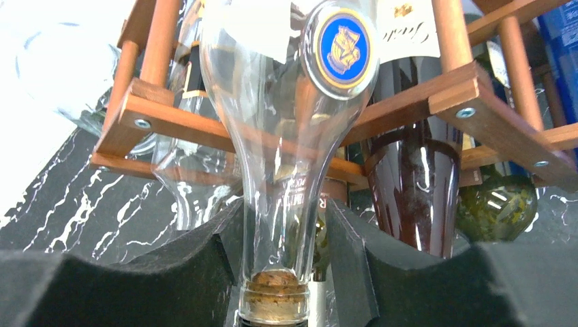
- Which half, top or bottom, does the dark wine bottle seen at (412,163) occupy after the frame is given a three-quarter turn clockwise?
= top
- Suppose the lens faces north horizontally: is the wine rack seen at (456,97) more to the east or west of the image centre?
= east
